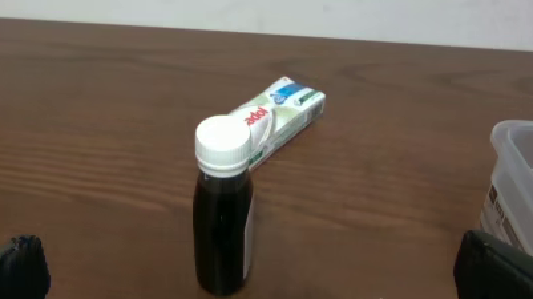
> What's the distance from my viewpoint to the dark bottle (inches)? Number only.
9.2
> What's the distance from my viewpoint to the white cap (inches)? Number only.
8.9
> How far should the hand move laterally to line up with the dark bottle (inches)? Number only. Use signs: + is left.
0.3
